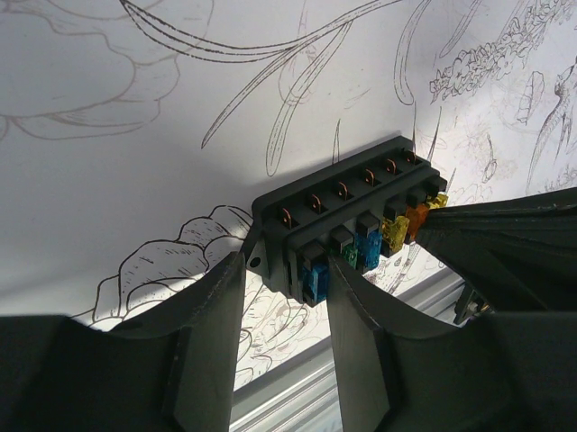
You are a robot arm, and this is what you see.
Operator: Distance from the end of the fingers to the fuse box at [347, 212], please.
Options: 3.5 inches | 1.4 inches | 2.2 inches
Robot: 1.4 inches
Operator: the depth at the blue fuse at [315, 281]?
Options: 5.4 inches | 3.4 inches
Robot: 5.4 inches
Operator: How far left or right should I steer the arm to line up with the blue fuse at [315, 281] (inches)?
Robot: 0.6 inches to the right
